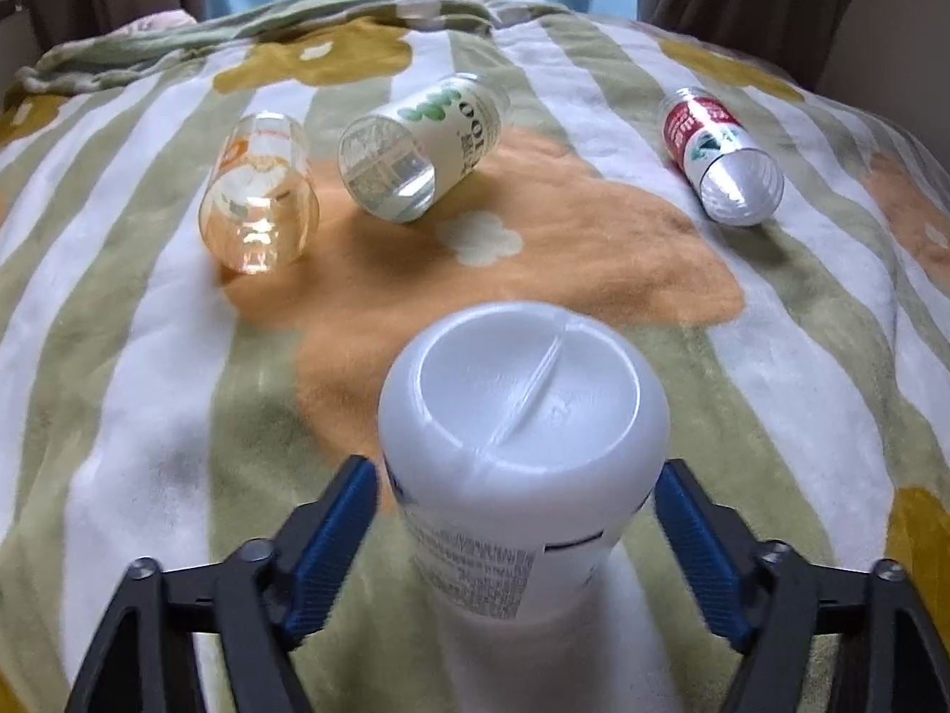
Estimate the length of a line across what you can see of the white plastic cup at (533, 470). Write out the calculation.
Physical size ≈ 5.4 cm
Edge pixels: (387, 376), (624, 529)
Apparent size = √((624 - 387)² + (529 - 376)²) = 282 px
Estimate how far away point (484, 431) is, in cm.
7.5
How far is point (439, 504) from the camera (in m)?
0.070
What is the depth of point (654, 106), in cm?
36.5
